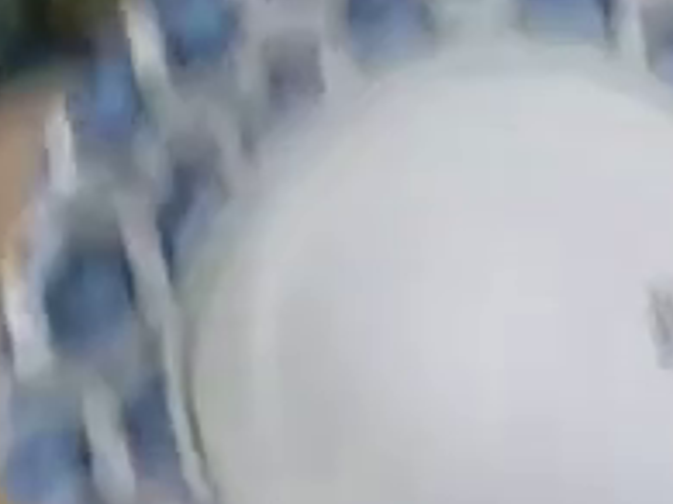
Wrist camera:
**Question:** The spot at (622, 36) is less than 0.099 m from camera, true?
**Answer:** No.

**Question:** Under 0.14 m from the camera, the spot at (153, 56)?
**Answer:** No.

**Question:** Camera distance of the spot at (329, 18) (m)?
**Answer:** 0.251 m.

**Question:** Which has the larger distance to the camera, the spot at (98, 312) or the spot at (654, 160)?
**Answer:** The spot at (98, 312).

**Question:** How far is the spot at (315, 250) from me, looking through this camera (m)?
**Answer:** 0.238 m.

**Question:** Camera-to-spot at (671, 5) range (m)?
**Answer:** 0.208 m.

